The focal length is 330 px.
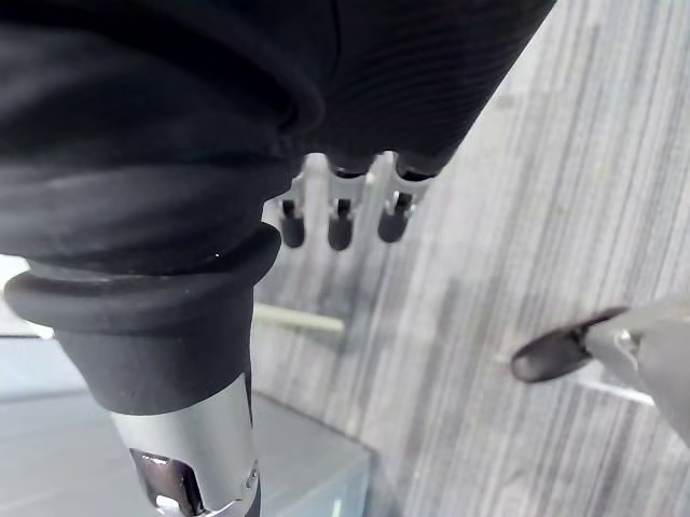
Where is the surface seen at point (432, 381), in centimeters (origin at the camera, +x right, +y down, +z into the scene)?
(19.4, 21.8, 64.6)

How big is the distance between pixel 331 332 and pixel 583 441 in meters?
0.503

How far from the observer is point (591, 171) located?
0.535m

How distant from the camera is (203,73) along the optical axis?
41mm

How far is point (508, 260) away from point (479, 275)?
0.183ft

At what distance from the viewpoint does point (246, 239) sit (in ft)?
0.198

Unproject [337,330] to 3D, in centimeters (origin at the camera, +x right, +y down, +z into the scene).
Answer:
(0.7, 13.9, 77.6)

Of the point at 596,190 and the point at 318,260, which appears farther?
the point at 318,260

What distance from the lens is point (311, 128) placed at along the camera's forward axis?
0.068 metres

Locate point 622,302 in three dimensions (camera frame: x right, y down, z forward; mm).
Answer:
(446, 47, 503)

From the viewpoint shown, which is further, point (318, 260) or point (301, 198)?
point (318, 260)

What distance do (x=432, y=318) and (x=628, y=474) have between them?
14.53 inches

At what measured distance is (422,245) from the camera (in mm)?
677

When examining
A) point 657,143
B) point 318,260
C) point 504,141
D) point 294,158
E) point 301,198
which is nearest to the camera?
point 294,158

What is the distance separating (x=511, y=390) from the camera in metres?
0.574

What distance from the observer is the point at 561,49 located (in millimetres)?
566

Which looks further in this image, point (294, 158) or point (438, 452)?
point (438, 452)

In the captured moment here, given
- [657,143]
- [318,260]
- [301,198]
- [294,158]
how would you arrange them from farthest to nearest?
1. [318,260]
2. [657,143]
3. [301,198]
4. [294,158]

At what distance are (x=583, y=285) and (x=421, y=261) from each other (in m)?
0.274

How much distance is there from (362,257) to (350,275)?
5.0 cm

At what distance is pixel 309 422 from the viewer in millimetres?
631

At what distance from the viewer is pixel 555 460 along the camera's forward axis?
53.3 centimetres
